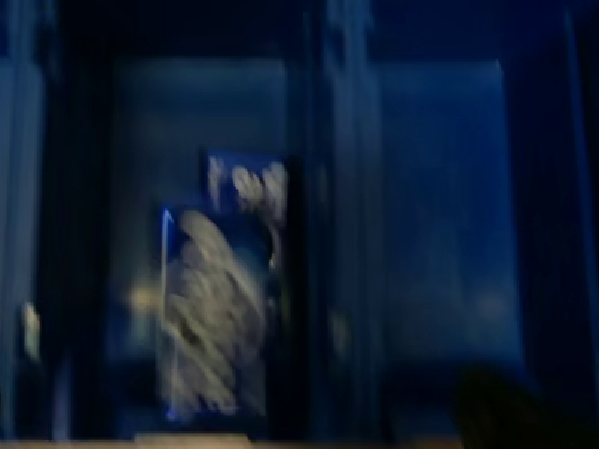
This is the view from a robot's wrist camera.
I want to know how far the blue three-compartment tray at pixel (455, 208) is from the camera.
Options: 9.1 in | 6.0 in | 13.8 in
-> 9.1 in
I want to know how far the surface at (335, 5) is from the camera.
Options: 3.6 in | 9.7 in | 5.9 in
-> 5.9 in
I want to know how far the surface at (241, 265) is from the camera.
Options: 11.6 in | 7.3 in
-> 7.3 in
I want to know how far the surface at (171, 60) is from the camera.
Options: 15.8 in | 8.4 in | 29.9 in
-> 8.4 in
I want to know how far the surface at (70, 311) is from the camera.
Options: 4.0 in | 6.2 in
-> 6.2 in
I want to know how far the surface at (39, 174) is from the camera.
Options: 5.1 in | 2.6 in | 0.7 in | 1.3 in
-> 5.1 in
